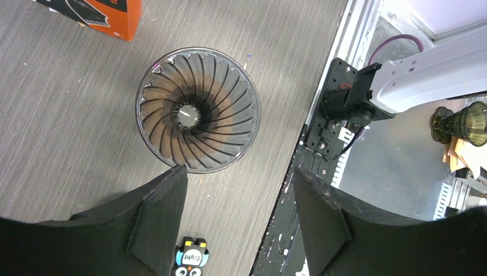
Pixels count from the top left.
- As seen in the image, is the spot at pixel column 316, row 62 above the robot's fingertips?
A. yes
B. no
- A. yes
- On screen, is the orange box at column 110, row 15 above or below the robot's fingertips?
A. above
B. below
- A. above
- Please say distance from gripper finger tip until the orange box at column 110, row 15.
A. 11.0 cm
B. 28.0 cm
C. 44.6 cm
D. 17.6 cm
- B. 28.0 cm
